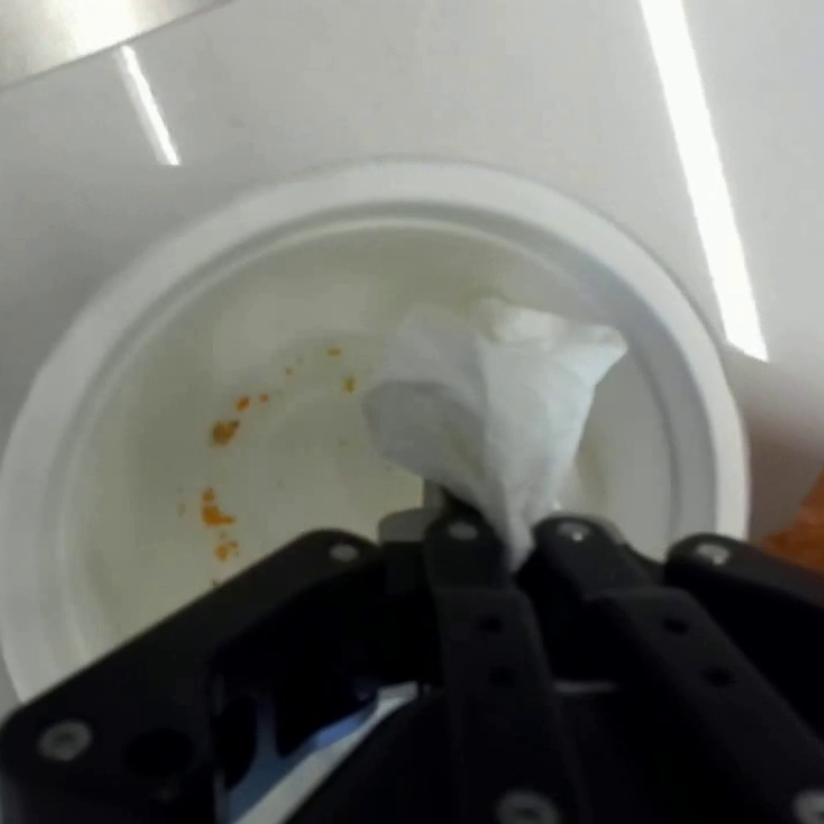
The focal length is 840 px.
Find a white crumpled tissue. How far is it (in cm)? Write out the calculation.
Pixel: (488, 401)
Edges: (378, 370), (577, 455)
Apparent size = sqrt((577 - 378)**2 + (455 - 370)**2) = 216 px
Real size ~ 3.7 cm
Distance = focal length * real size / apparent size = 840 * 3.7 / 216 = 14.4 cm
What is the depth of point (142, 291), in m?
0.18
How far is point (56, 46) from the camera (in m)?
0.34
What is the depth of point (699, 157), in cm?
22.1
